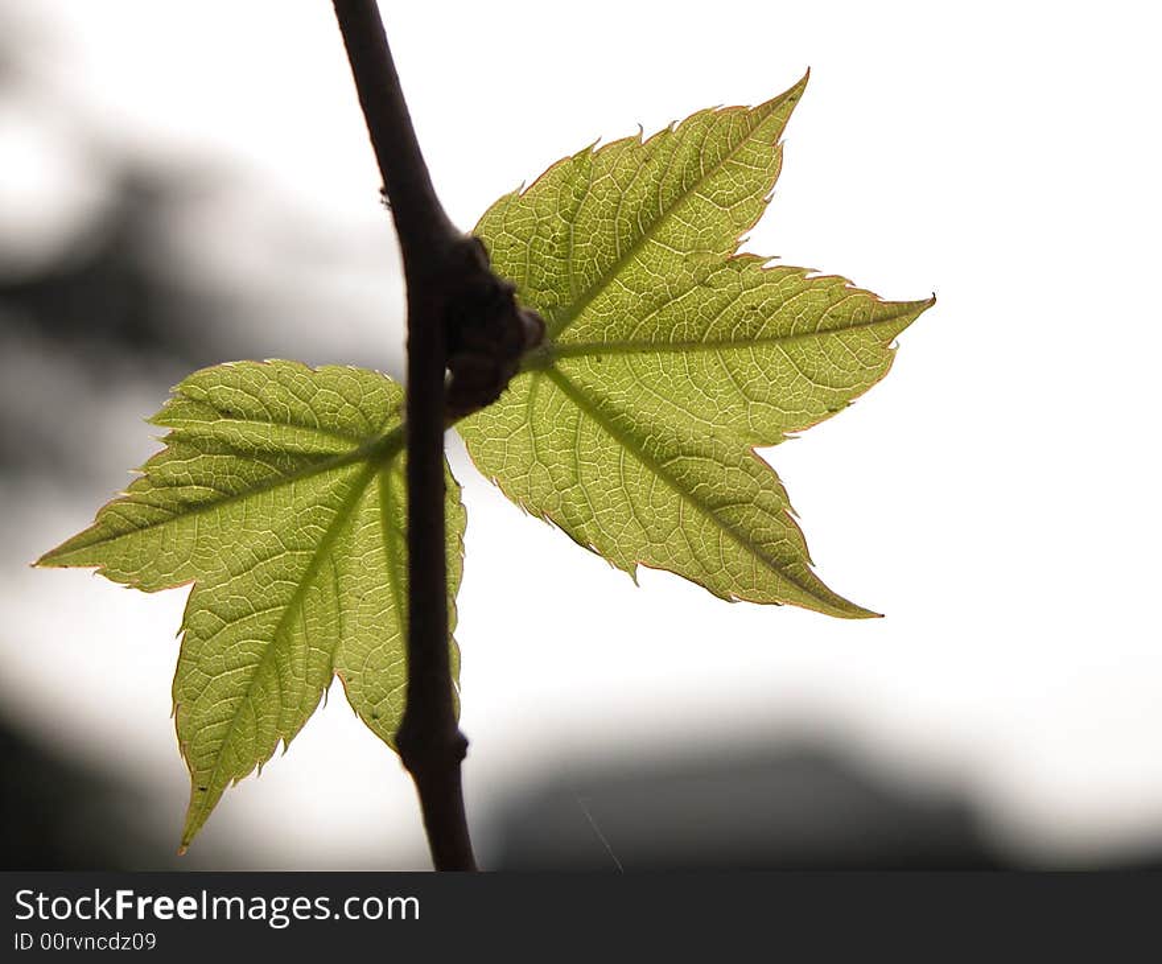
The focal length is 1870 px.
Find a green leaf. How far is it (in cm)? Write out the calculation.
Location: (674, 358)
Endpoints: (654, 136), (701, 584)
Span in the image = √((701 - 654)² + (584 - 136)²) = 450 px
Physical span ≈ 4.7 cm
Depth = focal length · physical span / span in the image = 1870 · 4.7 / 450 = 19.5 cm
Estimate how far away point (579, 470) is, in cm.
19.8
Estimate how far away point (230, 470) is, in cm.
19.9
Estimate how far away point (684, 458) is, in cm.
19.7
